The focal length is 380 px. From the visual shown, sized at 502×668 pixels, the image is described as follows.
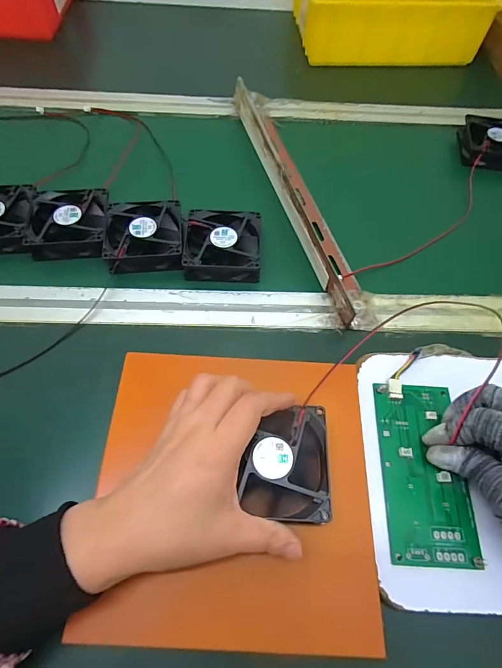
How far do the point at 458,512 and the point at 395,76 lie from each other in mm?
756

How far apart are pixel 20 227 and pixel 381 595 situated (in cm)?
45.7

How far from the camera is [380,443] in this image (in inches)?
12.15

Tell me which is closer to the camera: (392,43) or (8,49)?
(392,43)

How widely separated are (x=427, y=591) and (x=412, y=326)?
222 mm

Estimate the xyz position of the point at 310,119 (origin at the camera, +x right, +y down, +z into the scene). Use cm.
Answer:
(8.6, -31.2, 55.4)

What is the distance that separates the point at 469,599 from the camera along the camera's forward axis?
26.0 cm

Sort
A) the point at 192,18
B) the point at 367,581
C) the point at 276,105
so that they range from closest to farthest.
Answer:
1. the point at 367,581
2. the point at 276,105
3. the point at 192,18

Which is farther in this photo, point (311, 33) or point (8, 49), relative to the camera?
point (8, 49)

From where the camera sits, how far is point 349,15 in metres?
0.56

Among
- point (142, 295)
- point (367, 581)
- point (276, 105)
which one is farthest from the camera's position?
point (276, 105)

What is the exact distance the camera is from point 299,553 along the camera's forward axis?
245 millimetres

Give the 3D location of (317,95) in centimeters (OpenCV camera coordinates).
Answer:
(13.2, -47.4, 75.8)

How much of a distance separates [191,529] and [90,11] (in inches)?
34.49

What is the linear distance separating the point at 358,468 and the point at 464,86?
72.9cm

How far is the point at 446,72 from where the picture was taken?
0.68 m

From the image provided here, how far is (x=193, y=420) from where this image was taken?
0.26m

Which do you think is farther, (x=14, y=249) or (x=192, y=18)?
(x=192, y=18)

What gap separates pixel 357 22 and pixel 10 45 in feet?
1.96

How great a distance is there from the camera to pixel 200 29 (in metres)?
0.67

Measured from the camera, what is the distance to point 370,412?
0.32 m

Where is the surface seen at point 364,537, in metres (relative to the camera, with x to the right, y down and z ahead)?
(0.081, 0.146, 0.272)

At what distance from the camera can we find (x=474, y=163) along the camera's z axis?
501 millimetres
